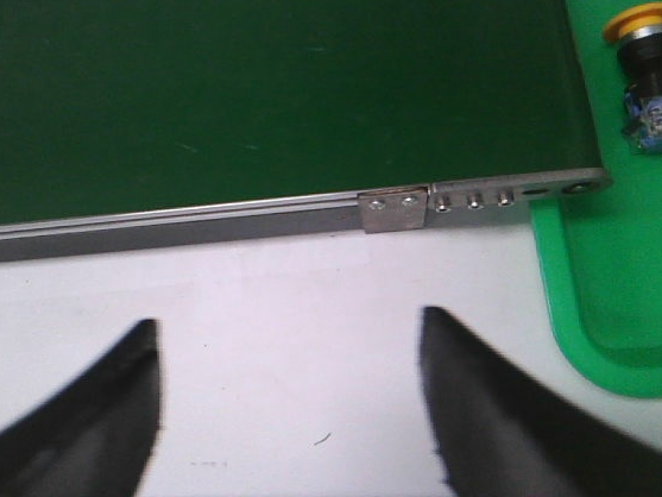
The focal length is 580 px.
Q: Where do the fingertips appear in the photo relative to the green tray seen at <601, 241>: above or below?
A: In the photo, the fingertips are below the green tray seen at <601, 241>.
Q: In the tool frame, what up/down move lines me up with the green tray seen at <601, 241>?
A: Move the gripper 62 millimetres down.
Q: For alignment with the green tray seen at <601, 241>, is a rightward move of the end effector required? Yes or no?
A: yes
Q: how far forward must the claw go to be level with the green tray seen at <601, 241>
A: About 192 millimetres, forward only.
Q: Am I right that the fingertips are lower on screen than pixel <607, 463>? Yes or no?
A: No.
